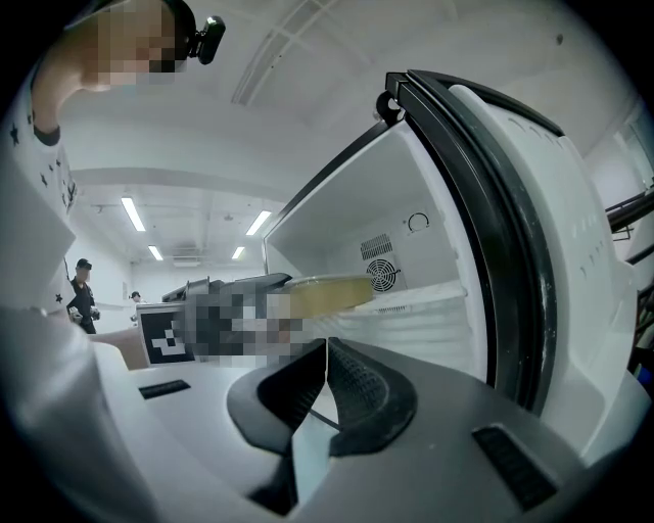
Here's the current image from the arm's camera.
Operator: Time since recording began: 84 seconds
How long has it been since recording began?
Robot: It has been 84 seconds since recording began.
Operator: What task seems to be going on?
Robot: Someone seems to be putting a yellowish container into a white appliance or taking it out.
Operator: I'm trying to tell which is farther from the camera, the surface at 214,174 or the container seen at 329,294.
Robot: My answer is the surface at 214,174.
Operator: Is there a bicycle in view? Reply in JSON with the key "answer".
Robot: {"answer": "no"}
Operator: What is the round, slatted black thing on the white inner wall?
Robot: A fan vent or grille
